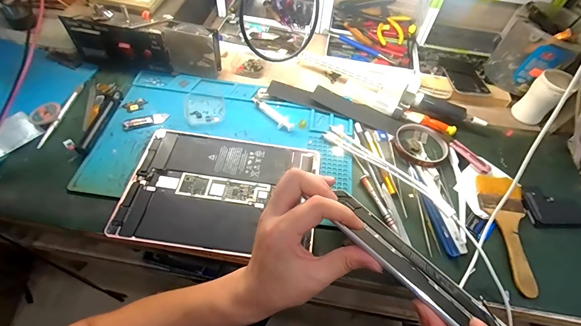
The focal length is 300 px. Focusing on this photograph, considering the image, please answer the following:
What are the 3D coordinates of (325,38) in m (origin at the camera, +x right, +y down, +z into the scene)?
(0.073, -0.262, 0.639)

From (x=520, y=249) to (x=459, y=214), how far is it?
80 millimetres

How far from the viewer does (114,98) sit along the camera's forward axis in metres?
0.483

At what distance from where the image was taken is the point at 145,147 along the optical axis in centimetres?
44.2

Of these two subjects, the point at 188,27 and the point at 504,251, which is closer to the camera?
the point at 504,251

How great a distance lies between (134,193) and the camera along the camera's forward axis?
0.397m

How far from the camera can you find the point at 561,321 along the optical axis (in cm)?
35.4

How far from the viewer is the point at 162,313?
315mm

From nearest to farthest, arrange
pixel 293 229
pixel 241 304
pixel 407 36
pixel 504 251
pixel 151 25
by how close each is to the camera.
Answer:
pixel 293 229, pixel 241 304, pixel 504 251, pixel 151 25, pixel 407 36

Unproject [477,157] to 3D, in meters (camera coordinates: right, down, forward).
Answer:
(0.286, -0.008, 0.459)

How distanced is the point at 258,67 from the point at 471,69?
1.350ft

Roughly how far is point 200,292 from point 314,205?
164mm

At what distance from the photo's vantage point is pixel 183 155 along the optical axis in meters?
0.439

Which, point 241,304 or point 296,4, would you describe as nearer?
point 241,304

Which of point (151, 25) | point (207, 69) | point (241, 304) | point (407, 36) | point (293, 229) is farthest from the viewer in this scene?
point (407, 36)

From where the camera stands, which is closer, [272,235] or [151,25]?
[272,235]

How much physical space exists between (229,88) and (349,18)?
300 mm

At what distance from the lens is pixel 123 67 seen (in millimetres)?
520

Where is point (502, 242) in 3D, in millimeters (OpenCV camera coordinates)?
(278, 105, 392)

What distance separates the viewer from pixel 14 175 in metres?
0.410

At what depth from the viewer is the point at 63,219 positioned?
1.258 ft

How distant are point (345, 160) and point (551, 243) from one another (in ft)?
0.981

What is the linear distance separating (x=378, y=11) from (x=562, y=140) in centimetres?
42.8
